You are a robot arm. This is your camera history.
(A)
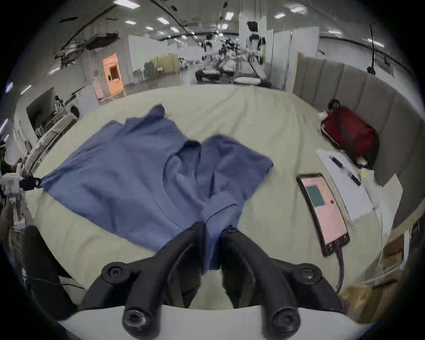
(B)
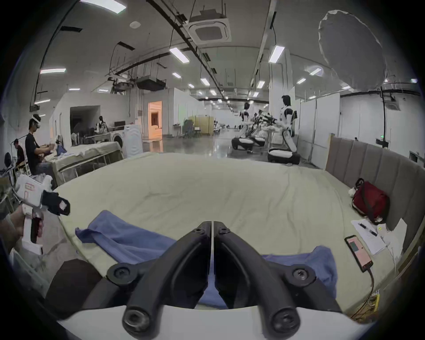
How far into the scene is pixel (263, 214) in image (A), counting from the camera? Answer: 17.3 cm
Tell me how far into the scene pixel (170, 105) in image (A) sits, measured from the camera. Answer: 48.1 cm
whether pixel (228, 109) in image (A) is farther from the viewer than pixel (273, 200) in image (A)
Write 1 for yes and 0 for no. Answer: 1
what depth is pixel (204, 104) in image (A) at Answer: 46.7 cm
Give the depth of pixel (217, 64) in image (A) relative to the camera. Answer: 346.4 cm
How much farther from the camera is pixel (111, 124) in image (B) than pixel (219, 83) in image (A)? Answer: 244.3 cm
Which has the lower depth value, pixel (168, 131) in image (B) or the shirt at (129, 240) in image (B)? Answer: the shirt at (129, 240) in image (B)
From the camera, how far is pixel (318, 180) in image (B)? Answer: 69.4 cm
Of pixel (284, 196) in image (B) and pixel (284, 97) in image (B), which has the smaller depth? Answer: pixel (284, 196) in image (B)
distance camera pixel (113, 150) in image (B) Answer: 163.2 cm
